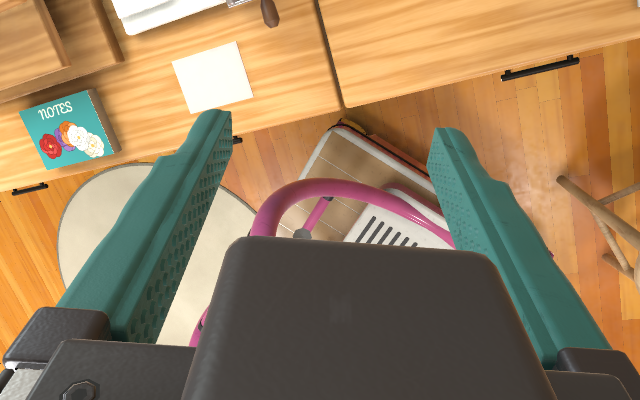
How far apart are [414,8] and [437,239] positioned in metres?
0.816

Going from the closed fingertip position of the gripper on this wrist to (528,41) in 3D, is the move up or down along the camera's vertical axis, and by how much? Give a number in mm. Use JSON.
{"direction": "up", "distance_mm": 168}

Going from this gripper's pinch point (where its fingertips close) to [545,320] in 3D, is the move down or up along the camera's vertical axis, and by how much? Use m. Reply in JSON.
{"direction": "down", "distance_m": 0.046}

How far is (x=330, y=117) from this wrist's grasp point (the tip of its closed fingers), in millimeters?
1340

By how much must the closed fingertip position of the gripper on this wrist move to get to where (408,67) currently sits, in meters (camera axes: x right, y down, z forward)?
(0.111, -0.150, 0.416)

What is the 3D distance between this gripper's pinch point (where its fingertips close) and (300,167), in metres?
1.417

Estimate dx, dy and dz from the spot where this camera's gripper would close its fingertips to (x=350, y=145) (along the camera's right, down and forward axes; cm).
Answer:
(8.5, -13.6, 113.5)

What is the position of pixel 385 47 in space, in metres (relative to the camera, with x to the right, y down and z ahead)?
(0.085, -0.199, 0.581)

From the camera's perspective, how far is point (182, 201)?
0.112 m

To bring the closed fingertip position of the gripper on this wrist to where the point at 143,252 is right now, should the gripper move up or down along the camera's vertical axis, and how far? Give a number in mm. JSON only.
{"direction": "down", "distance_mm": 34}

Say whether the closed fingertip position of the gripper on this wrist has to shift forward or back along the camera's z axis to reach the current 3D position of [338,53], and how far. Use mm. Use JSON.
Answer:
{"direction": "forward", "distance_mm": 431}

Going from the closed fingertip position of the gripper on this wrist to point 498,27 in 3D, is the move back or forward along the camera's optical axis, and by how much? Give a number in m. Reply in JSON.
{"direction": "forward", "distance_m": 0.373}

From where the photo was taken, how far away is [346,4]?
1.879 feet

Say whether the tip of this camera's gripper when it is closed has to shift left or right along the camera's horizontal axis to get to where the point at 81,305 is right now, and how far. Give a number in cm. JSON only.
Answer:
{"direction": "left", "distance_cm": 4.8}

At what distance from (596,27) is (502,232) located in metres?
0.532

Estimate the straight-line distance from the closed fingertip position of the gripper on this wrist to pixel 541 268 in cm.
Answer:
9.0

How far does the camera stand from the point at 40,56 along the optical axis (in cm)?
61.3

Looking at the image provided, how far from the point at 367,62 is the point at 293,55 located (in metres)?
0.103

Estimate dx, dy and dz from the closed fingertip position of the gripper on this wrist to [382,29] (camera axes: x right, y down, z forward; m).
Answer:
(0.076, -0.197, 0.406)

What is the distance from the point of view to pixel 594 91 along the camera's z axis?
1.261 m
